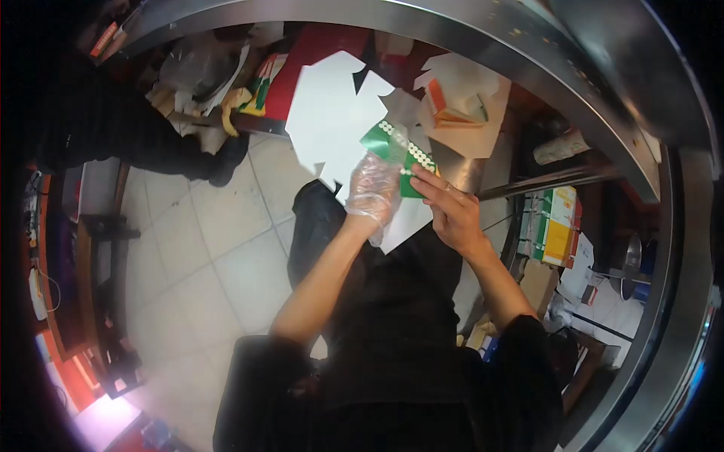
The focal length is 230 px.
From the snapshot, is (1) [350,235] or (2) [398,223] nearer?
(1) [350,235]

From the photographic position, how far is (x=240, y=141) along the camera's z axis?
2.742ft

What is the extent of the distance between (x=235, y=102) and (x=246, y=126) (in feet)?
0.493

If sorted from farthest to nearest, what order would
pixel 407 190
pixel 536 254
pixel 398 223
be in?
pixel 536 254, pixel 398 223, pixel 407 190

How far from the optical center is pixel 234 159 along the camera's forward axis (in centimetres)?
85.8

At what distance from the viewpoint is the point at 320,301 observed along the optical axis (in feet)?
1.150

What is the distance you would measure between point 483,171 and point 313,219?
77.7cm

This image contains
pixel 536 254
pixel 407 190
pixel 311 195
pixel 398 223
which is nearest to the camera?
pixel 407 190

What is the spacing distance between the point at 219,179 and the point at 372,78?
2.868ft

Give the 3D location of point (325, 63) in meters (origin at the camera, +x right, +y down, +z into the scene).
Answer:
(-0.062, -0.261, 0.302)

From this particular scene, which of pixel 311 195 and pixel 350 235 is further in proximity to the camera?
pixel 311 195

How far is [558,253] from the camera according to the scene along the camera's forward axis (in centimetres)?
64.5

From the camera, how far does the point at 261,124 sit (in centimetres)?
84.9

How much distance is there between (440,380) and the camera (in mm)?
478

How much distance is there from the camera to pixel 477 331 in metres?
0.707

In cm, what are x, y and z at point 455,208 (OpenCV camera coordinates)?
(12.6, -2.5, 29.5)

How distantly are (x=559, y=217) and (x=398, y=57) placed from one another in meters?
0.885

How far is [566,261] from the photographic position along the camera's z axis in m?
0.649

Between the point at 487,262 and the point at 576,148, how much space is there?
655 mm

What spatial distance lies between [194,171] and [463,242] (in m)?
1.080

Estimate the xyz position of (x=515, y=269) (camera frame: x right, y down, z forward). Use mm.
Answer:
(603, 167, 761)

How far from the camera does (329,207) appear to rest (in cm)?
51.1
